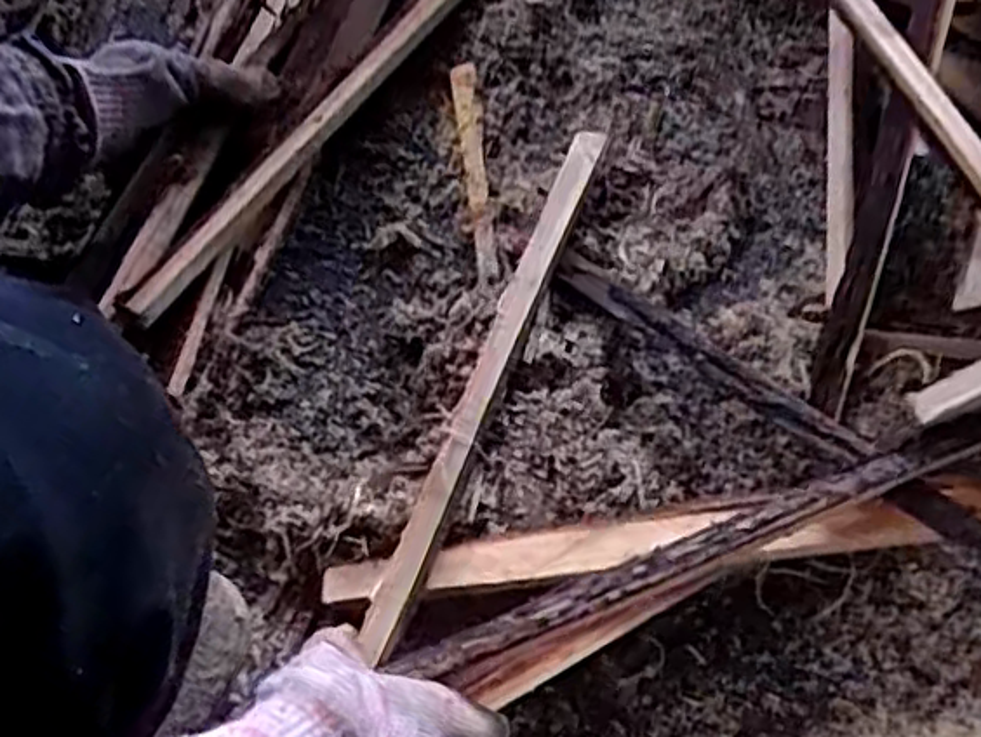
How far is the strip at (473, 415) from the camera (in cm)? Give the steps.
Edge pixels: (595, 131), (368, 661)
Actual span ≈ 30.9 cm
Span in the image = √((595 − 368)² + (661 − 131)²) = 577 px
Focal length ≈ 980 px
Depth = focal length × actual span / span in the image = 980 × 30.9 / 577 = 52.5 cm
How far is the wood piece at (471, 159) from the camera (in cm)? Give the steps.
Edge pixels: (460, 64), (493, 279)
Actual span ≈ 13.5 cm
Span in the image = √((493 − 460)² + (279 − 64)²) = 218 px
Depth = focal length × actual span / span in the image = 980 × 13.5 / 218 = 60.7 cm
